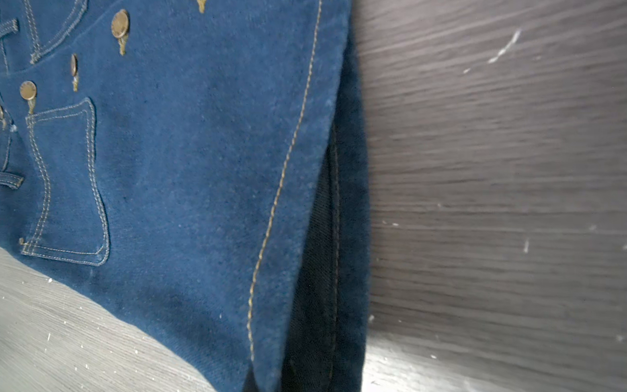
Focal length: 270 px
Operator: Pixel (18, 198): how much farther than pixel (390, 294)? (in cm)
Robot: 9.9 centimeters
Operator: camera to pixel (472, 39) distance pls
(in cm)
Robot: 11.7 centimeters
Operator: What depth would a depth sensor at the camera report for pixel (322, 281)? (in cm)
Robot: 12.8 centimeters
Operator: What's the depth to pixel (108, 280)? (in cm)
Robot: 17.8 centimeters
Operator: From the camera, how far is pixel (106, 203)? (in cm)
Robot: 17.1 centimeters
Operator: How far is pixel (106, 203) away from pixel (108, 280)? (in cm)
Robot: 5.4 centimeters
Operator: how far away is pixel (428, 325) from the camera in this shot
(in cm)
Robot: 11.7 centimeters
